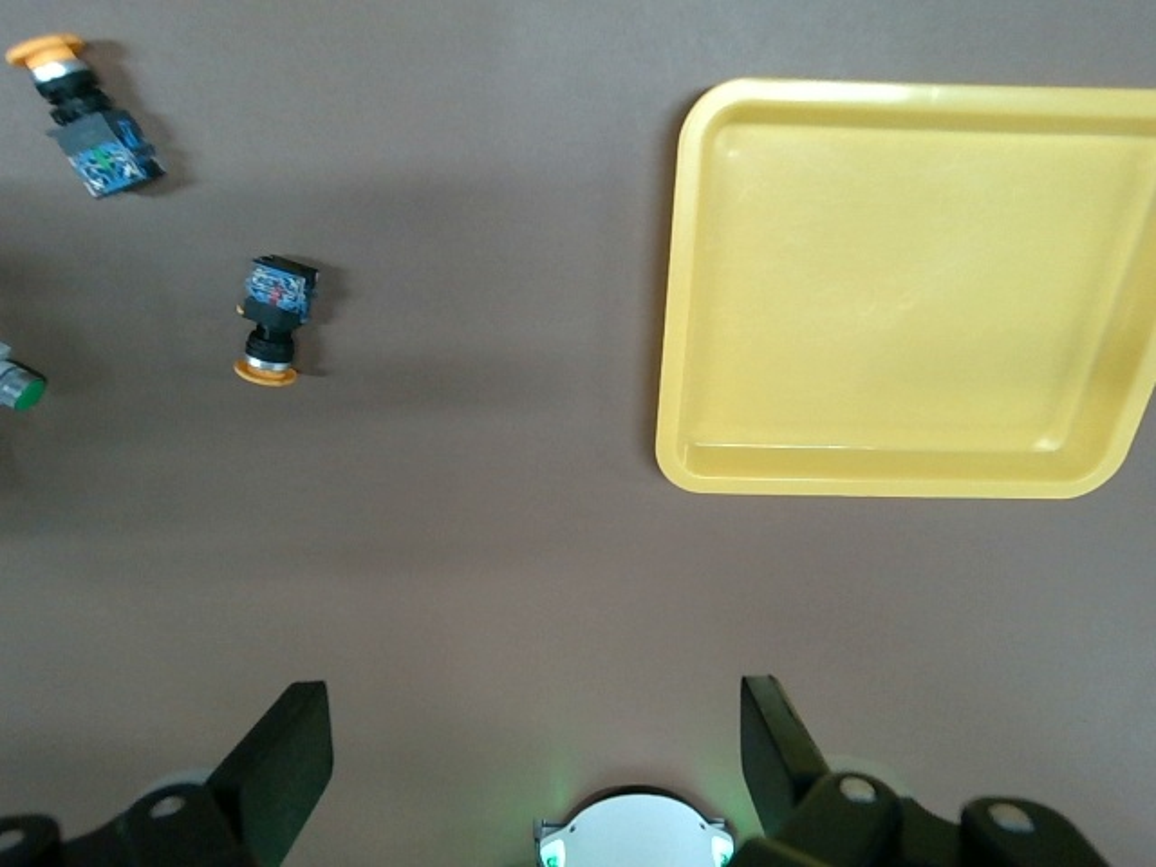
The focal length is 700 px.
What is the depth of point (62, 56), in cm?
37.7
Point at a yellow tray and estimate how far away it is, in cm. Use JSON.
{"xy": [913, 293], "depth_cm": 46.2}
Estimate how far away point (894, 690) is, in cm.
61.0
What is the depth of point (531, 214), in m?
0.439
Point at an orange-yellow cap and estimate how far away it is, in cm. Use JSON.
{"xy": [55, 46], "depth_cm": 37.4}
